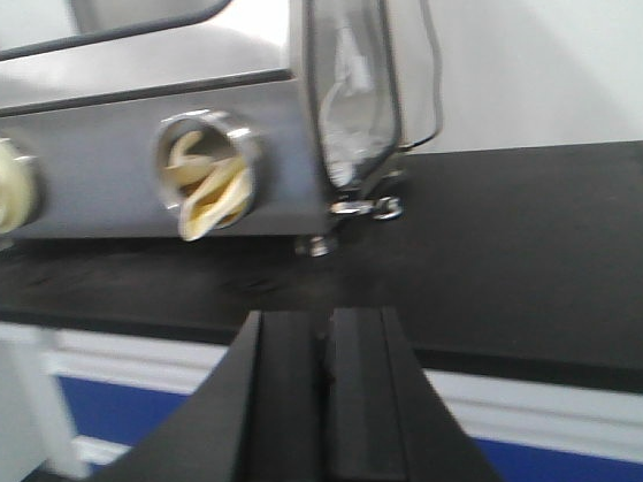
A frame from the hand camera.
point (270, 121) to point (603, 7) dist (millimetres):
680
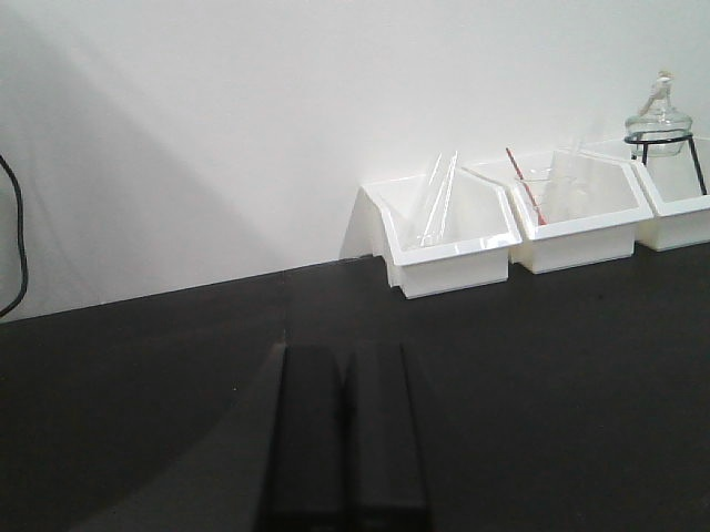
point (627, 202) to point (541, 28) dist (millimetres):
305
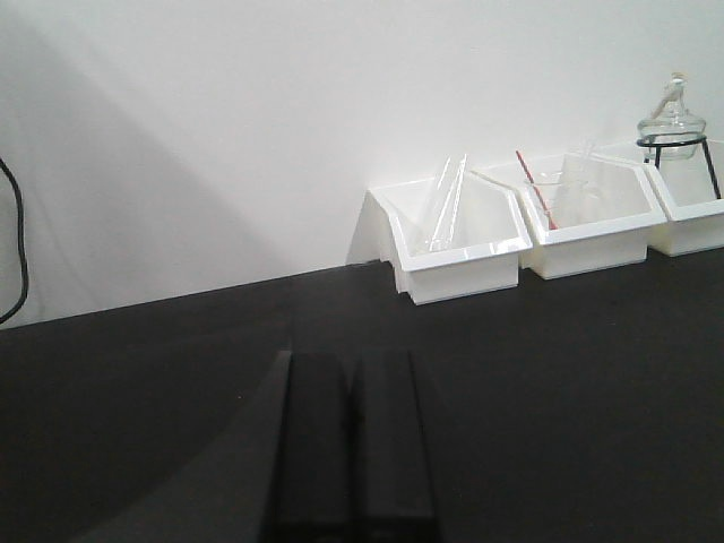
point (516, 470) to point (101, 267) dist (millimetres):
676
